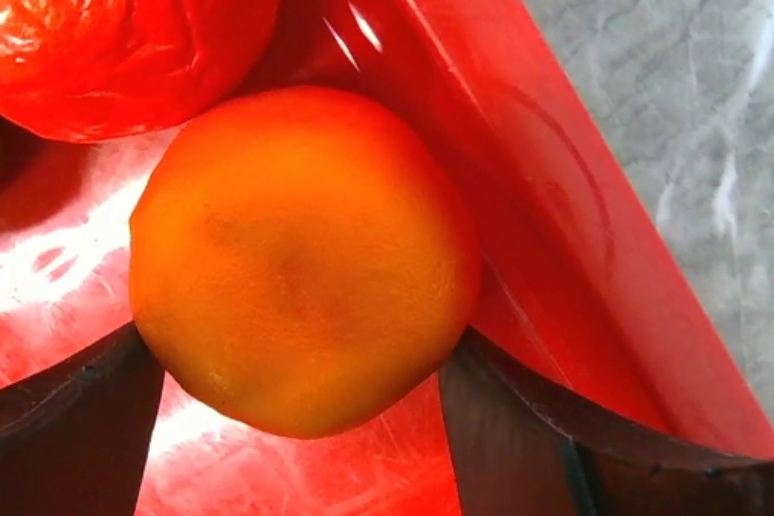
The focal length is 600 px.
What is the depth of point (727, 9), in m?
0.148
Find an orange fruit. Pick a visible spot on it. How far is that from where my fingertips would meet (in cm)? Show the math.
Where the fingertips would meet: pixel (298, 332), depth ≈ 14.9 cm
Orange fruit: pixel (306, 254), depth ≈ 10.5 cm
Ahead = object depth - fingertip depth = 10.5 - 14.9 = -4.4 cm
Right of the fingertips ≈ 0.3 cm
Down from the fingertips ≈ -1.9 cm
Distance = sqrt(ahead^2 + right^2 + down^2) = sqrt((-4.4)^2 + 0.3^2 + (-1.9)^2) = 4.8 cm
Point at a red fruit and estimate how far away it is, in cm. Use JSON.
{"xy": [96, 17], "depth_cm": 9.6}
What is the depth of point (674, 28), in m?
0.149
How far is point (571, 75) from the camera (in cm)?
15.3
